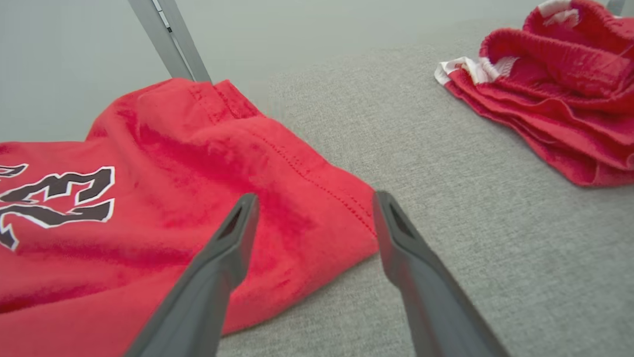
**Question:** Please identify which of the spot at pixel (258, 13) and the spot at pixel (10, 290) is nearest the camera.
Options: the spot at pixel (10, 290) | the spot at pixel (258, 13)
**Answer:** the spot at pixel (10, 290)

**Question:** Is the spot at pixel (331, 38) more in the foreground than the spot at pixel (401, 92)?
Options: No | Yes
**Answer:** No

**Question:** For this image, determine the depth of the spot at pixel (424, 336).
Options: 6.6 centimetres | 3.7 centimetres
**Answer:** 6.6 centimetres

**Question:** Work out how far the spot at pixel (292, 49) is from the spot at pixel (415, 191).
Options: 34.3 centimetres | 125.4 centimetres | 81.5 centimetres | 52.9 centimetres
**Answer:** 52.9 centimetres

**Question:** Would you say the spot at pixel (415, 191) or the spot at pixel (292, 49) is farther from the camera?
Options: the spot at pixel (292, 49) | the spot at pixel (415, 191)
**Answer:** the spot at pixel (292, 49)

